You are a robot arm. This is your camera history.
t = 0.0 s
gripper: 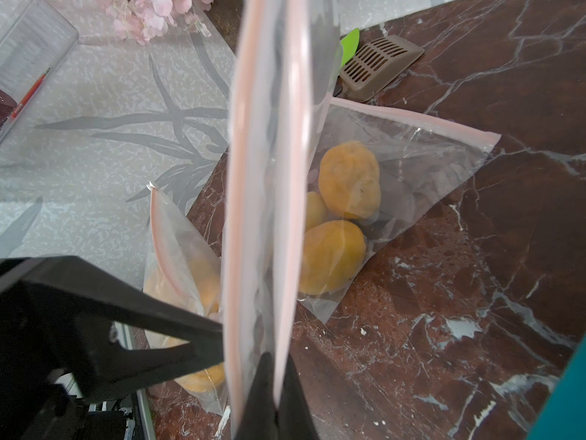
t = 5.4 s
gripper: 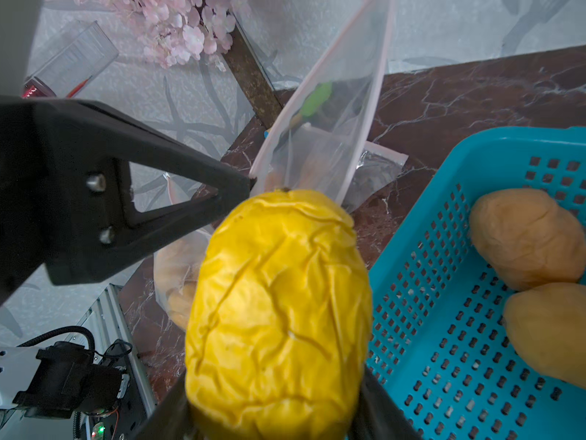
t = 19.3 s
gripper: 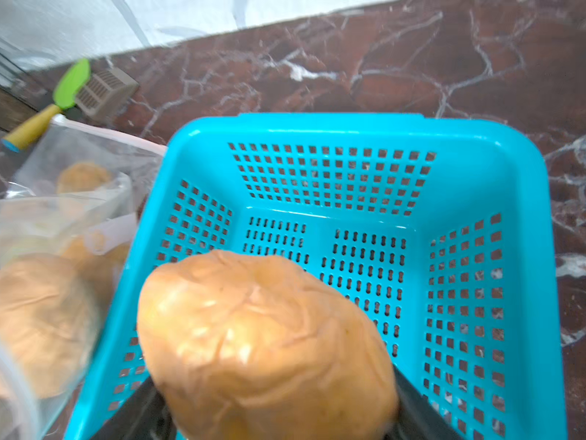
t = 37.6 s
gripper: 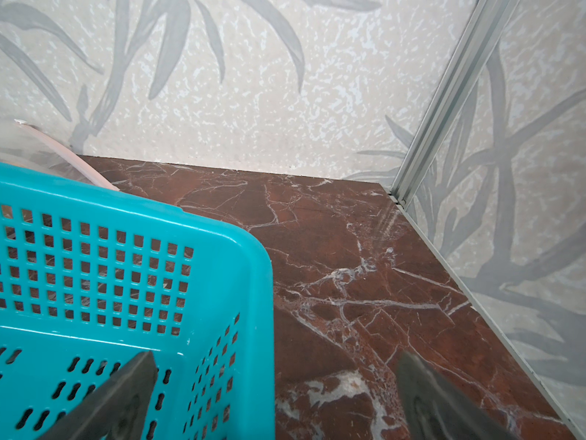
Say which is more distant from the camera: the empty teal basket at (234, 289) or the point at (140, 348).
the point at (140, 348)
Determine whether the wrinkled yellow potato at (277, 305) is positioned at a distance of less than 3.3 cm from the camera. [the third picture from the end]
no
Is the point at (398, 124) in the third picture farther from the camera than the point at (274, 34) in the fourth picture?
no
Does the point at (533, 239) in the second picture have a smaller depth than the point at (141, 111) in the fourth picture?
yes
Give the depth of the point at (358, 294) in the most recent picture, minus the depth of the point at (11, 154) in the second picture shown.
21.1 cm
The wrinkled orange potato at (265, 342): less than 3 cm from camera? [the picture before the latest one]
no
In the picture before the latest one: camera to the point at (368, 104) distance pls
30.9 cm
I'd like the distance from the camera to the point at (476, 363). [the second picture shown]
23.6 cm
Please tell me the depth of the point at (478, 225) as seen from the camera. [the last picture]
38.3 cm
